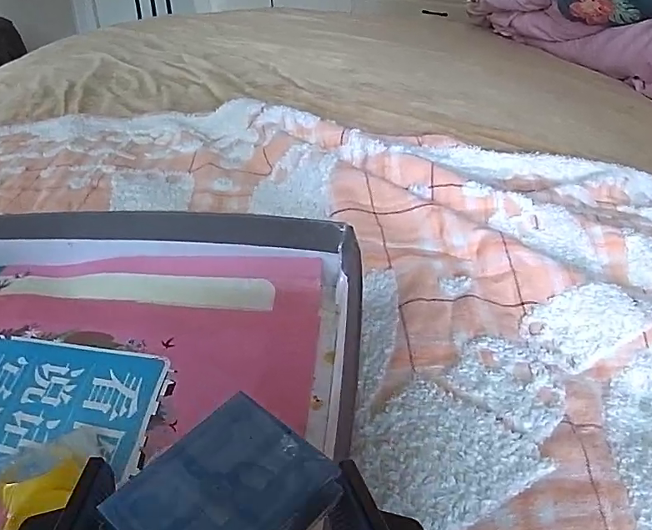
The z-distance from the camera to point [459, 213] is 330 mm.
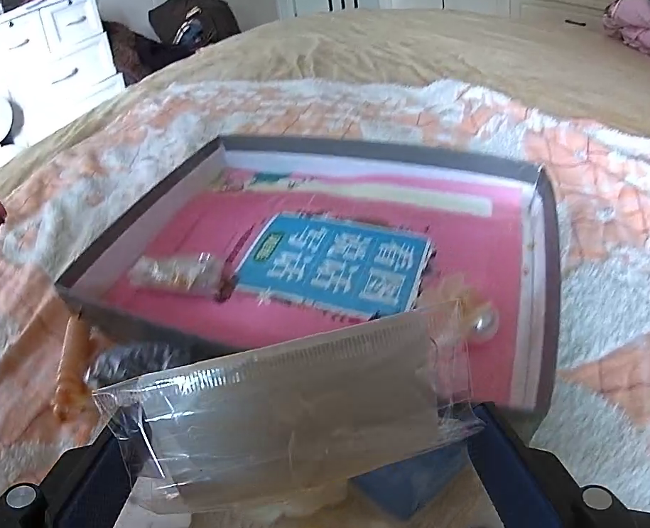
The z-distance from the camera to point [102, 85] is 1472 mm.
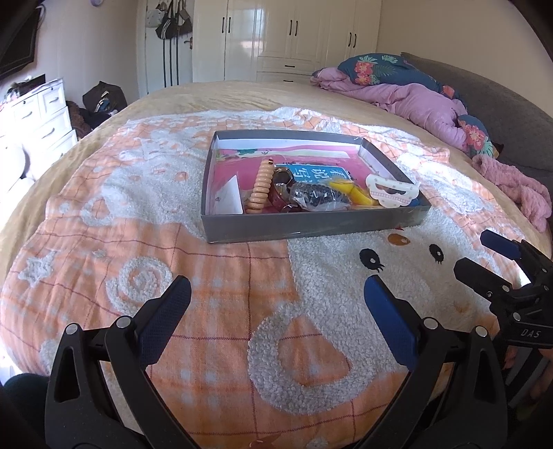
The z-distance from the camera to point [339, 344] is 146 mm.
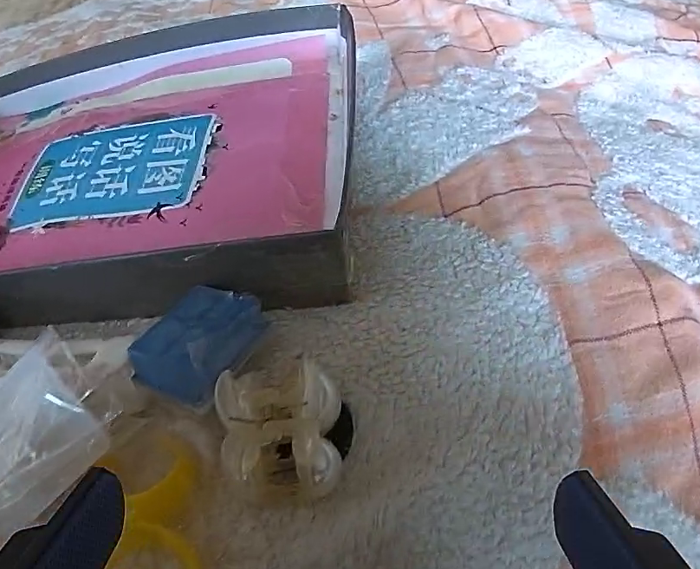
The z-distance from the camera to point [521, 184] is 231 mm.
